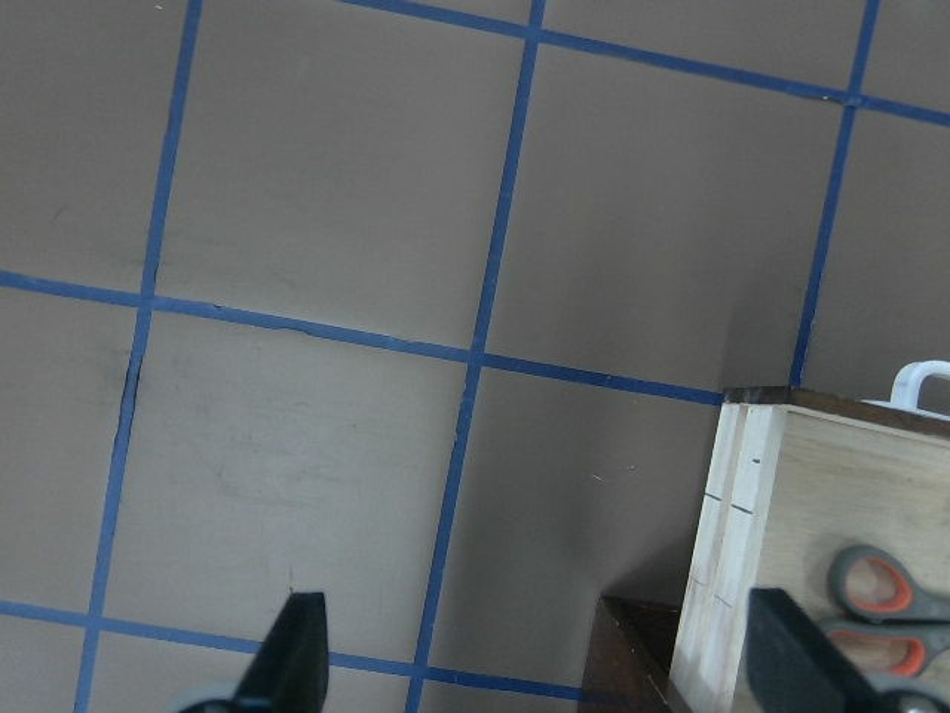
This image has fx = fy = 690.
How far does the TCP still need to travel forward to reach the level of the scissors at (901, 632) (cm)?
~22.0 cm
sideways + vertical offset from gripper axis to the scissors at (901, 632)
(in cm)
23.0 cm to the right, 12.3 cm down
